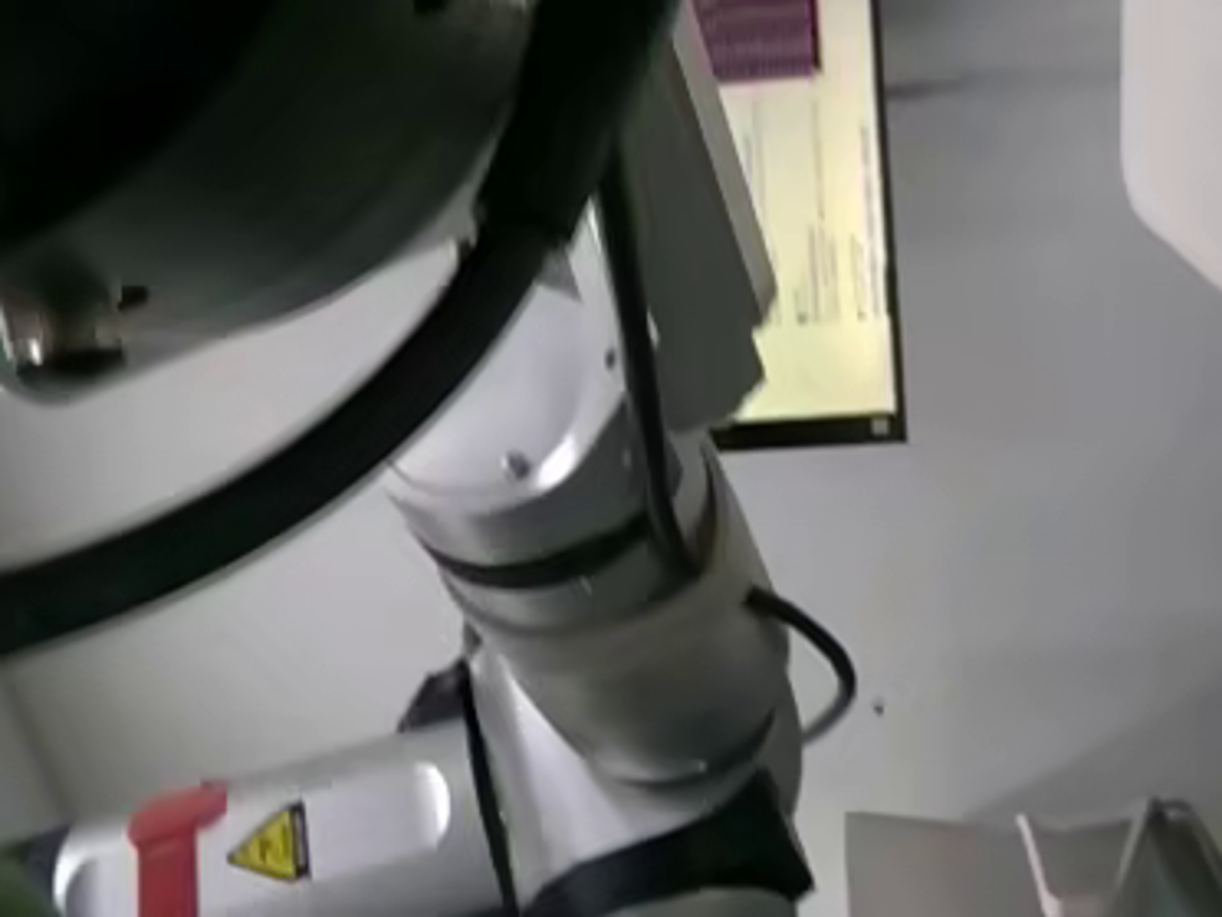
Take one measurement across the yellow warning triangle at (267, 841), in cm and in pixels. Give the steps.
True size ≈ 2.0 cm
Opposite edges: (244, 841), (307, 841)
Size in the image = 307 - 244 = 63 px
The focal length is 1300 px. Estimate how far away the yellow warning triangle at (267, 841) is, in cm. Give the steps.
Distance from the camera = focal length * true size / size in the image = 1300 * 2.0 / 63 = 41.3 cm
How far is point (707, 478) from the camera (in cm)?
29.0
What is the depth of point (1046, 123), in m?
2.118
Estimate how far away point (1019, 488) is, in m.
2.486
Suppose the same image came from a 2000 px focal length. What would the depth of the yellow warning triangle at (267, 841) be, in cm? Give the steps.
Distance from the camera = focal length * true size / size in the image = 2000 * 2.0 / 63 = 63.5 cm
